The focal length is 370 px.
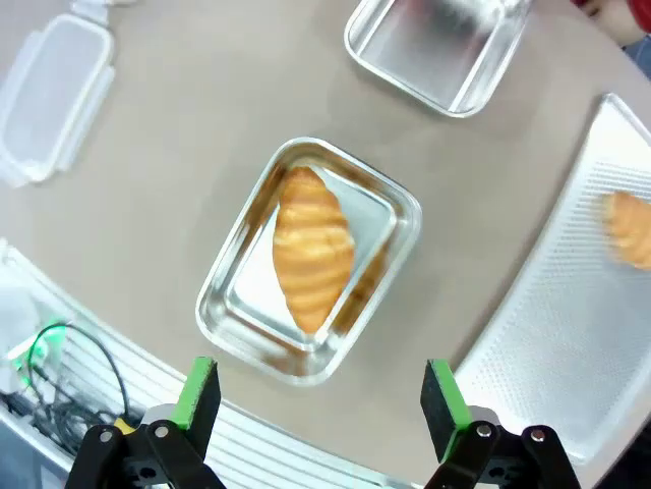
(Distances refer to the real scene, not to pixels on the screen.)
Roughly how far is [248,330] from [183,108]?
21.9 centimetres

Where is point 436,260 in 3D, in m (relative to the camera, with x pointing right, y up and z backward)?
(0.105, -0.008, -0.340)

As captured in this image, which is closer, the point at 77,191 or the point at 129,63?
the point at 129,63

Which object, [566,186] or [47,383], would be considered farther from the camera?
[47,383]

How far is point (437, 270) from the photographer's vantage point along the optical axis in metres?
0.342

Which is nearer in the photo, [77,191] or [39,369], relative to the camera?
[77,191]

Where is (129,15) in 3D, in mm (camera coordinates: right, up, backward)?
(-210, 251, -296)

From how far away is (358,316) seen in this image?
0.291 meters

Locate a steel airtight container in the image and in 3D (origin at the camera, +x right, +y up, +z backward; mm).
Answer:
(233, 307), at (-89, -53, -342)

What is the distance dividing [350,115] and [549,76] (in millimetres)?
220

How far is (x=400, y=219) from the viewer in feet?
1.038

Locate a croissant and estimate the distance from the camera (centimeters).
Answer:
(311, 249), 29.2 centimeters

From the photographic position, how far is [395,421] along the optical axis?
37.0cm

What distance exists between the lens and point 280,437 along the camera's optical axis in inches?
20.63

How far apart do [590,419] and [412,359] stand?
0.972 feet

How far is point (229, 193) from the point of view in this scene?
32.9 centimetres

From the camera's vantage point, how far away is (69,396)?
1.621 feet

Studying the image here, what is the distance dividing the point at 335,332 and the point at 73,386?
52.3 centimetres

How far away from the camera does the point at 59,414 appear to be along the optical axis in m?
0.492
